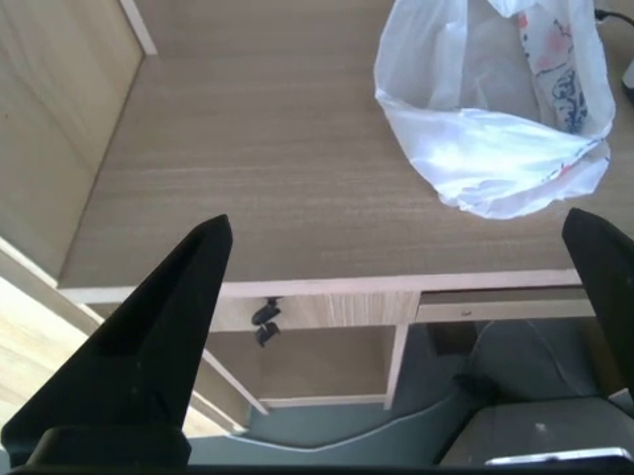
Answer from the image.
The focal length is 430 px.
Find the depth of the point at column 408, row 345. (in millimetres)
around 1053 mm
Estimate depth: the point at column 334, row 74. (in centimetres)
around 52.9 cm
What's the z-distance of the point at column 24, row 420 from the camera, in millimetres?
around 73 mm
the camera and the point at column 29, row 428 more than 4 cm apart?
yes
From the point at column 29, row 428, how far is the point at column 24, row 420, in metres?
around 0.002 m
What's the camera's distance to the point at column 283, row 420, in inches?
around 39.1 in
